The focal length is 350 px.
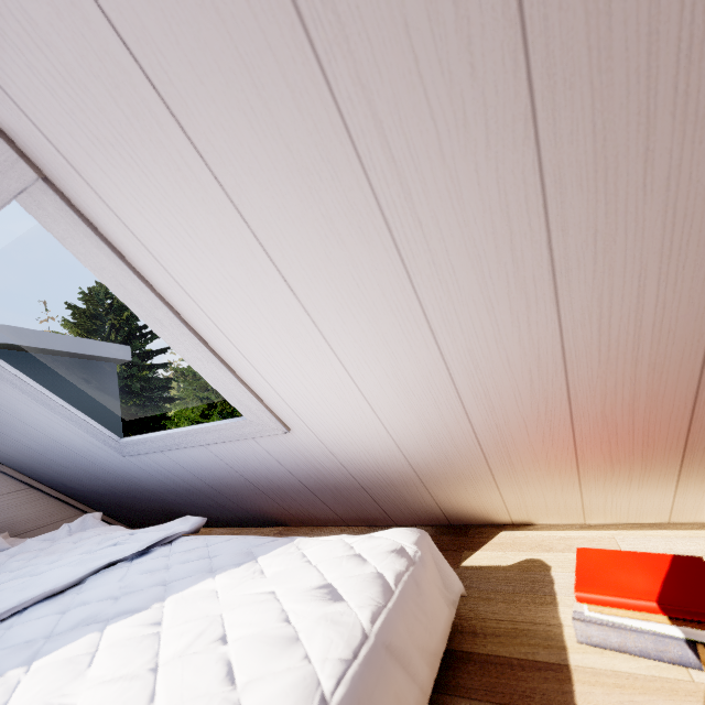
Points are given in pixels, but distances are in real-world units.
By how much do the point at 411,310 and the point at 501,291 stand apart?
172 millimetres

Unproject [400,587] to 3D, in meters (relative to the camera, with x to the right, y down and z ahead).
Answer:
(0.09, 0.45, 0.67)

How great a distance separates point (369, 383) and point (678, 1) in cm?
76

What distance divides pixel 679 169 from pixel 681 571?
0.79 m

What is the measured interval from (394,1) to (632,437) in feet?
3.35

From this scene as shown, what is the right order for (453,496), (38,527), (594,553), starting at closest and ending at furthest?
(594,553)
(453,496)
(38,527)

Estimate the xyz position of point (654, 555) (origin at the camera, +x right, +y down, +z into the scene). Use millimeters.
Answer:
(694, 466, 809)

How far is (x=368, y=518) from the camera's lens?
1531 mm

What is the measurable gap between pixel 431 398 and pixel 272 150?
646 millimetres

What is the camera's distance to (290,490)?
146cm

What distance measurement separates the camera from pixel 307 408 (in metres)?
1.02

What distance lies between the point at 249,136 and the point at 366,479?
1.10 meters

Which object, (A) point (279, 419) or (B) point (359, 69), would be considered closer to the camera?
(B) point (359, 69)

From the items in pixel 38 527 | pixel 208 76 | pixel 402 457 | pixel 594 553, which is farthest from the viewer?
pixel 38 527

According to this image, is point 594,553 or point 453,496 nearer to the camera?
point 594,553

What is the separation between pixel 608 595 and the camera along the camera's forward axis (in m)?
0.71

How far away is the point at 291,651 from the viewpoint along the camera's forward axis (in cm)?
51

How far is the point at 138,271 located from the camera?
0.76m

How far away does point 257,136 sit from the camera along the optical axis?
0.54 meters

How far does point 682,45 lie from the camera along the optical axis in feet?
1.31

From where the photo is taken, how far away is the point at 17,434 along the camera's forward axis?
1502 millimetres

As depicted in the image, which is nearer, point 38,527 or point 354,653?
point 354,653

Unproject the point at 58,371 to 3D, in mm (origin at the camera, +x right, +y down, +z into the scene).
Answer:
(-1781, 117, 2139)
